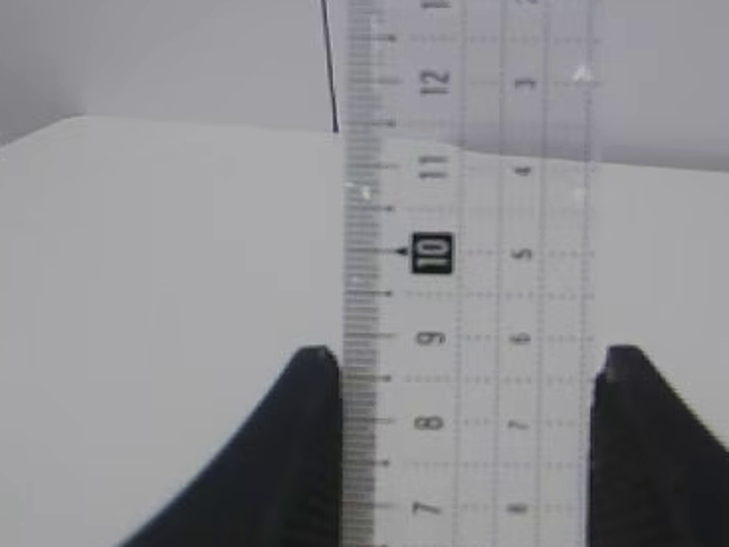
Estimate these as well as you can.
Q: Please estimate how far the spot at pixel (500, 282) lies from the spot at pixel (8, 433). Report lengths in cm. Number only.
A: 47.8
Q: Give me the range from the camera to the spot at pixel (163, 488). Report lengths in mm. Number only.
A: 488
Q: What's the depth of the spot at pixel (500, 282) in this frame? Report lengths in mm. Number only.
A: 116
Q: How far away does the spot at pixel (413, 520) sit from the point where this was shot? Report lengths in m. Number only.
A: 0.121
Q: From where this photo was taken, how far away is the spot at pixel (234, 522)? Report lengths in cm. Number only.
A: 8.4
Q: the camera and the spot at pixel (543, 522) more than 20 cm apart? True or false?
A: False
